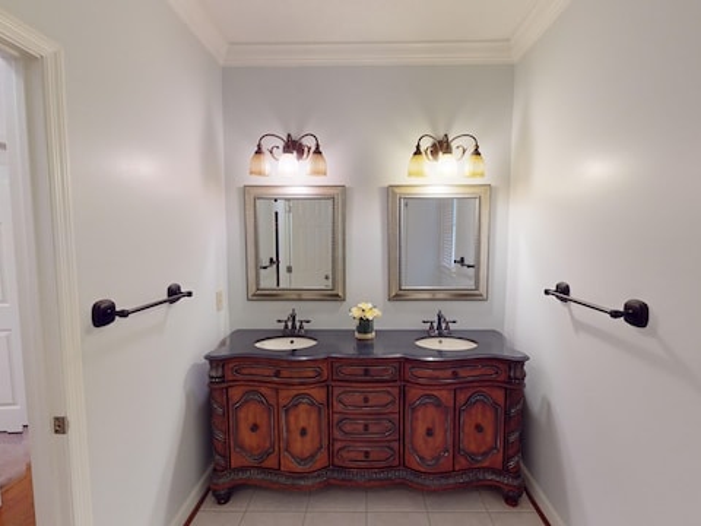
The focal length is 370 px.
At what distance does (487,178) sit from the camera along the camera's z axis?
2399 mm

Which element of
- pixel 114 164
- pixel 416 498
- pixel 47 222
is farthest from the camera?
pixel 416 498

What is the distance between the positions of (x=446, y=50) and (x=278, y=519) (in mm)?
2873

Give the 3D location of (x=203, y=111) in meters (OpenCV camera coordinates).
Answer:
(-0.84, -0.87, 2.18)

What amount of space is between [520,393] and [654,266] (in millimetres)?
1073

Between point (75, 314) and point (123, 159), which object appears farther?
point (123, 159)

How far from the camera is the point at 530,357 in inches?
84.5

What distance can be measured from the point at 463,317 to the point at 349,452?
111cm

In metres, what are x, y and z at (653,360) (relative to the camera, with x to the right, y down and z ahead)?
(1.00, 0.32, 1.19)

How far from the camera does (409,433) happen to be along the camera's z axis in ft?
6.73

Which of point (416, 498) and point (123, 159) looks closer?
point (123, 159)

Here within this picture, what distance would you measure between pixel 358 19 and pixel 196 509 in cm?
282

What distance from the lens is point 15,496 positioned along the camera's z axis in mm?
2234

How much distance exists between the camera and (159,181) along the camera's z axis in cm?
174

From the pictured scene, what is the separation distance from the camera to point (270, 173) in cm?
245

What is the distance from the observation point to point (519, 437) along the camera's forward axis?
6.67ft

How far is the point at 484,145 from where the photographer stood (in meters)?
2.38

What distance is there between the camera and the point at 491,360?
2.00m

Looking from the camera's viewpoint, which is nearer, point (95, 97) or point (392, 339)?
point (95, 97)

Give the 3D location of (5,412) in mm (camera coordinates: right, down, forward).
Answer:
(-2589, 1125, 2893)

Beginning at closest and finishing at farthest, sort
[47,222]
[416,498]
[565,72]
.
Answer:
[47,222] < [565,72] < [416,498]

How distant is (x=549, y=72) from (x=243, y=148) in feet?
6.00

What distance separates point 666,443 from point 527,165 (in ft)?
5.01
